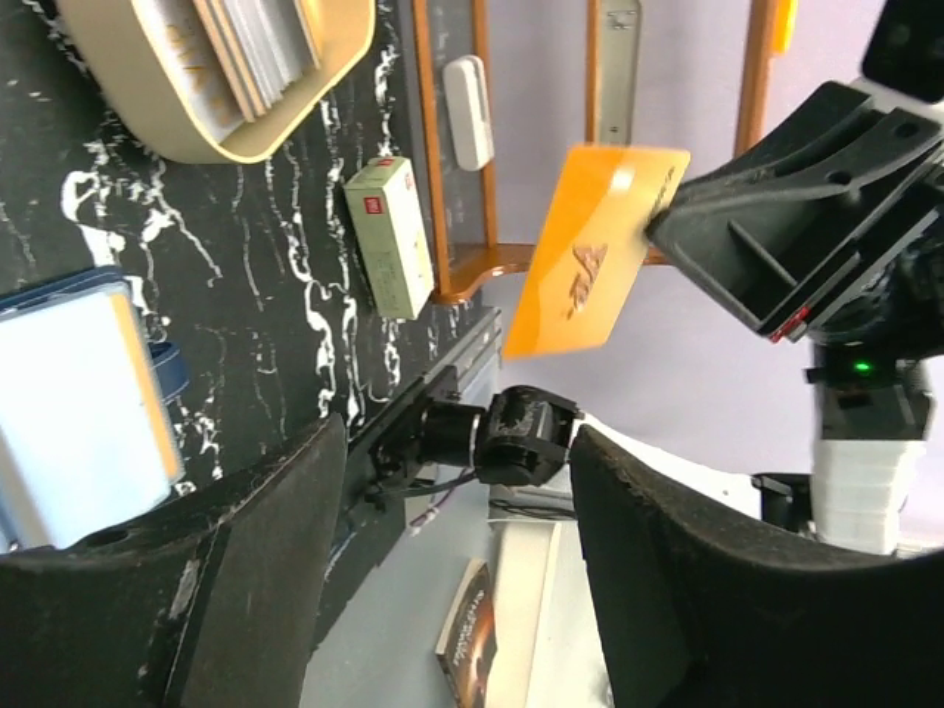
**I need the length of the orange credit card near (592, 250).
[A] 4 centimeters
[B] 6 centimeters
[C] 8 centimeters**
[C]

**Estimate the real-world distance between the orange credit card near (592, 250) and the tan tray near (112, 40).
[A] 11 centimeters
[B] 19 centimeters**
[B]

